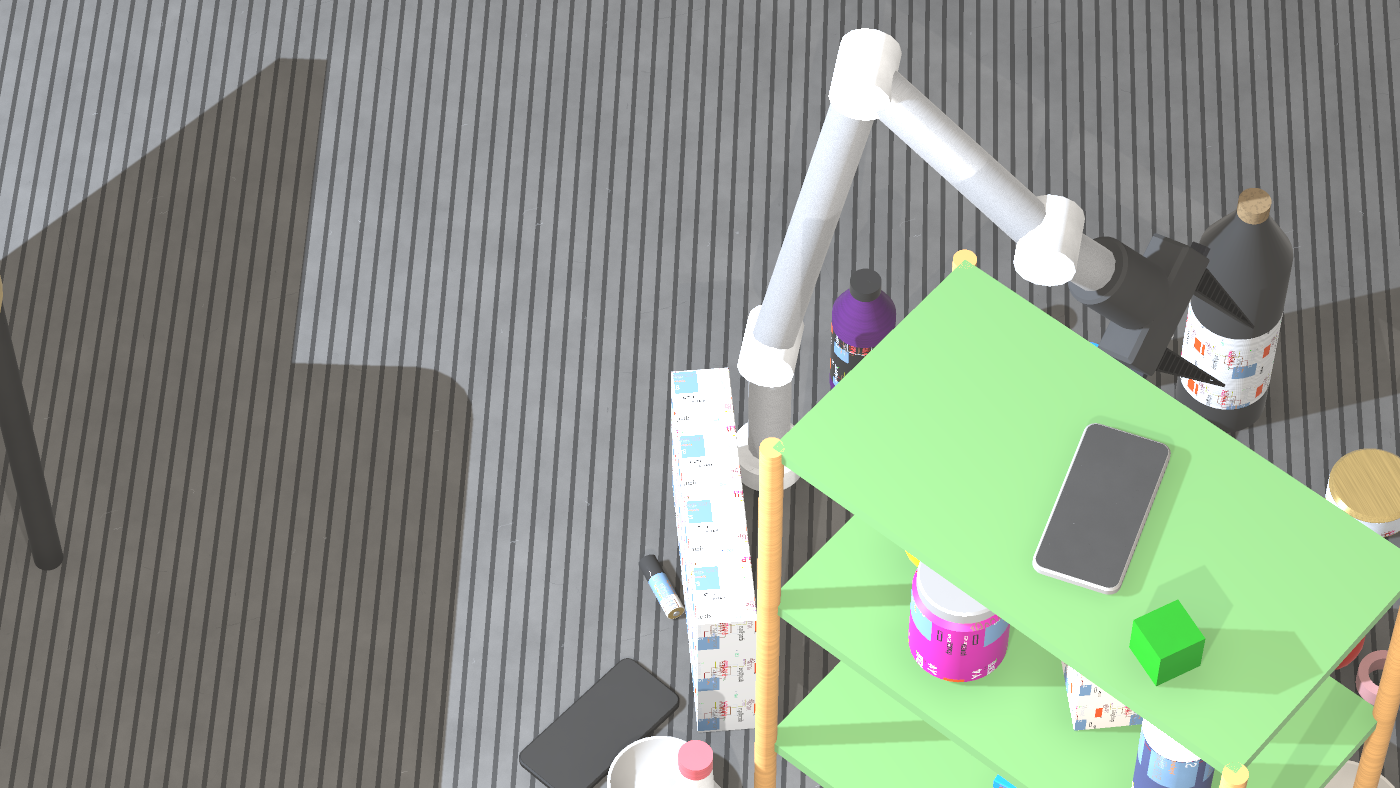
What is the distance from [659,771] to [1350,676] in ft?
2.132

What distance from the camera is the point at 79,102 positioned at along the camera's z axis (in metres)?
4.229

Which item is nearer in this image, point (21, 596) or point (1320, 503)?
point (1320, 503)

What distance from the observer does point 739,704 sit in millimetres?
3765

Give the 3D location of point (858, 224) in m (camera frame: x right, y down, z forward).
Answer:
(0.159, -0.170, 4.137)

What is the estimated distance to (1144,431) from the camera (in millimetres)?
3174

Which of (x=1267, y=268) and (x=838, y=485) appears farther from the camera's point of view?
(x=1267, y=268)

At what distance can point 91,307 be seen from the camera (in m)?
4.080

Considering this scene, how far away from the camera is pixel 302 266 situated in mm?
4108

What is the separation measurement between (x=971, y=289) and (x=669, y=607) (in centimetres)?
71.1

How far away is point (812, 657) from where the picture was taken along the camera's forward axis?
384.7cm

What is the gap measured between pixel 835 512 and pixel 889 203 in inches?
14.84

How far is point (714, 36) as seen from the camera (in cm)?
427.7

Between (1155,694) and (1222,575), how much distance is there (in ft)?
0.388

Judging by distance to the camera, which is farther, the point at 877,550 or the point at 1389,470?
the point at 1389,470

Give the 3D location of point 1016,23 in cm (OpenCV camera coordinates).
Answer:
(32.9, -38.5, 428.6)

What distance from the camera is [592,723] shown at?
3.797 m

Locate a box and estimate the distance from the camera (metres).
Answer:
(714, 550), 3.689 metres
